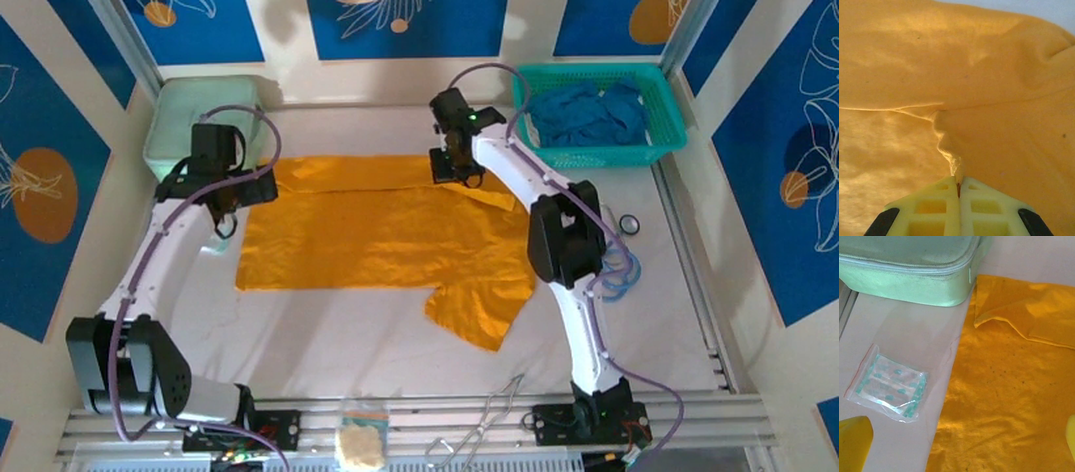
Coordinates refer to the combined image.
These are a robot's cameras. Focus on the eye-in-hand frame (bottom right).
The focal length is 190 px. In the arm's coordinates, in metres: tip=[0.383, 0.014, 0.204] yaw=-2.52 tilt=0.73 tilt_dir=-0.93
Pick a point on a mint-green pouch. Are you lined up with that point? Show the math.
Mint-green pouch: pixel (906, 270)
Spot straight below the gripper: (970, 415)
Gap right in the image ≈ -0.075 m
Gap up in the image ≈ 0.170 m
Image right, in the arm's axes = (cos(yaw), sin(yaw)) = (cos(-2.52), sin(-2.52)) = (-0.813, -0.582)
Image up, in the arm's axes = (-sin(yaw), cos(yaw)) = (0.582, -0.813)
Move = gap right · image right + gap up · image up = -0.075 · (-0.813, -0.582) + 0.170 · (0.582, -0.813) = (0.160, -0.095) m
Target = tip + move = (0.383, 0.014) + (0.160, -0.095) = (0.543, -0.081) m
Distance to move = √(0.160² + (-0.095)²) = 0.186 m
Lined up (within 0.02 m)? 0.186 ≥ 0.02, so no
